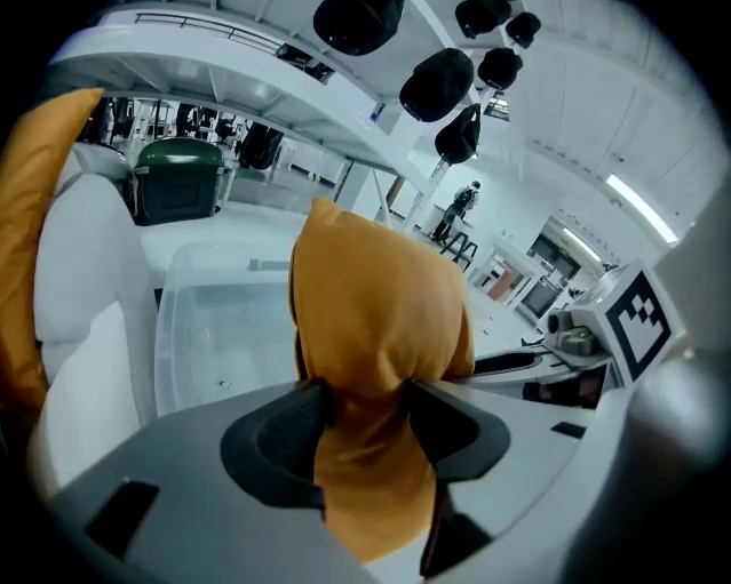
Question: distance camera pixel 331,196
Report lengths in cm.
Answer: 102

Question: Give the depth of pixel 484,224 relative to the camera. Report lengths in cm.
Answer: 341

Question: Taking depth into account, what's the distance between pixel 414,182 and pixel 444,200? Report lengths in cm.
Answer: 422

Question: Range to pixel 486,334? Report lengths in cm.
Answer: 140

Question: At what distance from the camera does pixel 444,200 appear? Report lengths in cm.
Answer: 383

Question: Looking at this photo, would you say pixel 449,191 is nearer to the camera than pixel 414,182? (Y/N)
Answer: N

